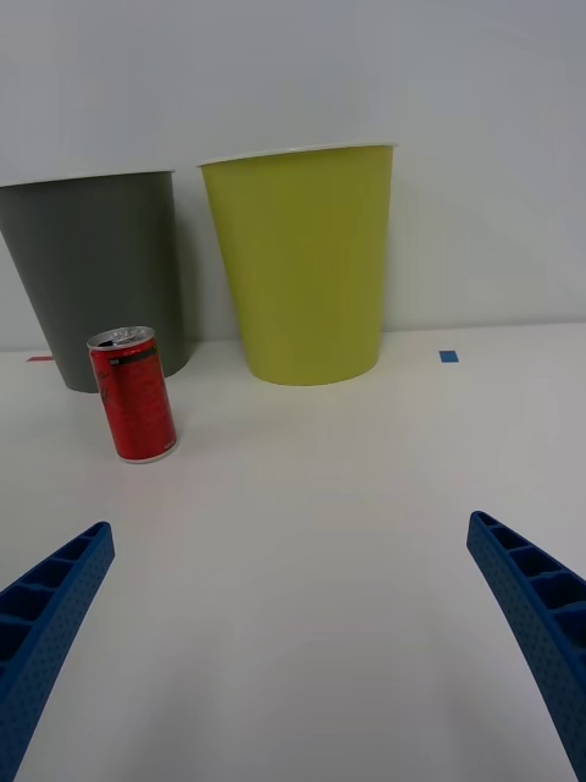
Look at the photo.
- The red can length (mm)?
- About 110 millimetres
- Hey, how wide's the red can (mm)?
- About 50 millimetres
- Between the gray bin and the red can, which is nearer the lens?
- The red can
